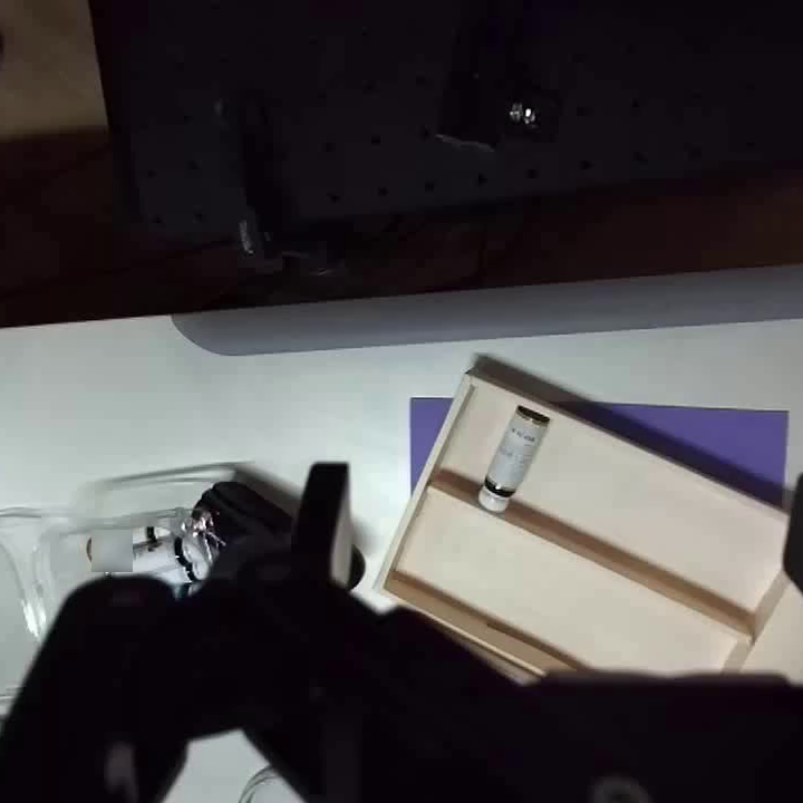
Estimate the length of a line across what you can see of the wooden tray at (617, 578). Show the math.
True size ≈ 28.9 cm
Edges: (417, 486), (802, 664)
Size in the image = √((802 - 417)² + (664 - 486)²) = 424 px
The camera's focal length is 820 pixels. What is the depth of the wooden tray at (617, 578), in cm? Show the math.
Depth = focal length × true size / size in the image = 820 × 28.9 / 424 = 55.9 cm
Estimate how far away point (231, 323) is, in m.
0.617
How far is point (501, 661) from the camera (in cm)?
59.5
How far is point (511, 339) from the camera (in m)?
0.572
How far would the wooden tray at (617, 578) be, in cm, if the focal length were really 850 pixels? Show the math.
Depth = focal length × true size / size in the image = 850 × 28.9 / 424 = 57.9 cm
